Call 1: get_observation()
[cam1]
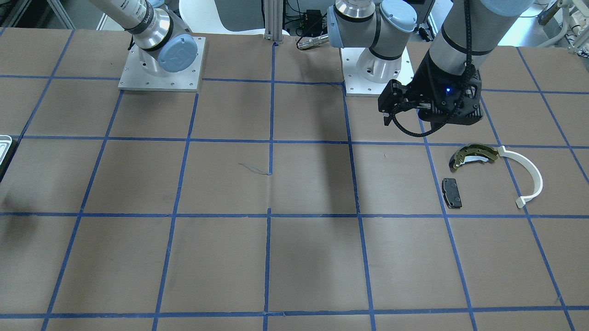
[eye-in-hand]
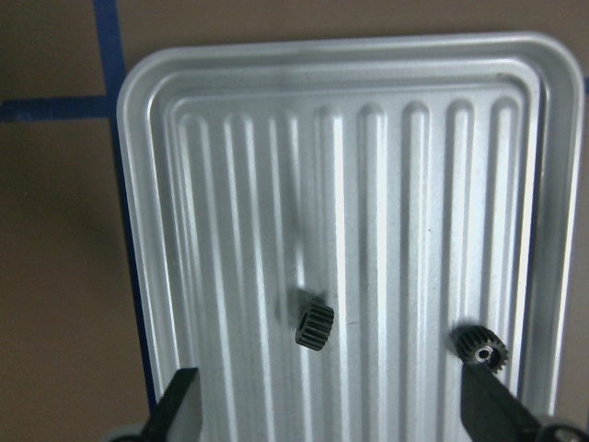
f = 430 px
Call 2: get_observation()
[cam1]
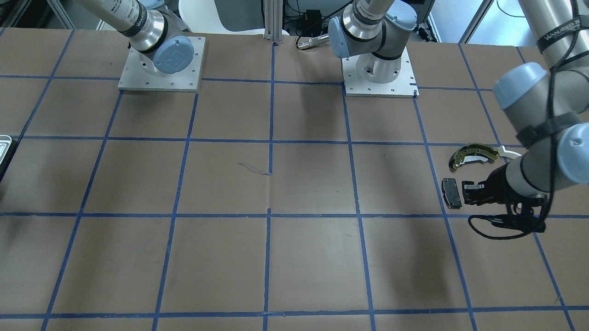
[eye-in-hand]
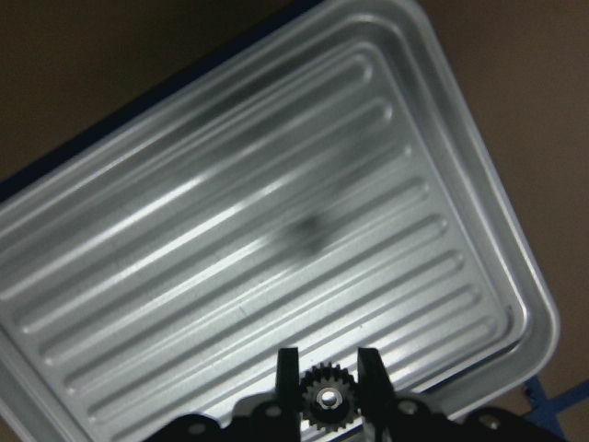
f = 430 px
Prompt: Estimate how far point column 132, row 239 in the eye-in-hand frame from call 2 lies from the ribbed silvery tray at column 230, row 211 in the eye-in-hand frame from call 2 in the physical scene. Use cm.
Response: 4.8 cm

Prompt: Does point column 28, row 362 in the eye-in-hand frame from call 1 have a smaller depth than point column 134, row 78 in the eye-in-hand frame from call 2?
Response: no

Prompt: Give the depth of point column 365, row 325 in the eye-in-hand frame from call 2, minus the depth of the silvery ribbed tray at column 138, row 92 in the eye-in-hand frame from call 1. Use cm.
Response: 3.4 cm

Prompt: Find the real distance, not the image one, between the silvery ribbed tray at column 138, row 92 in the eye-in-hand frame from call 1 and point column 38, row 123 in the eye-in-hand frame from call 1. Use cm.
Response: 5.2 cm

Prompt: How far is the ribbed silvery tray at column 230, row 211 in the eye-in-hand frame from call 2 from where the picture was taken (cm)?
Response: 20.0 cm

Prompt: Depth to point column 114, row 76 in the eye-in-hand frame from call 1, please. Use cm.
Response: 18.8 cm

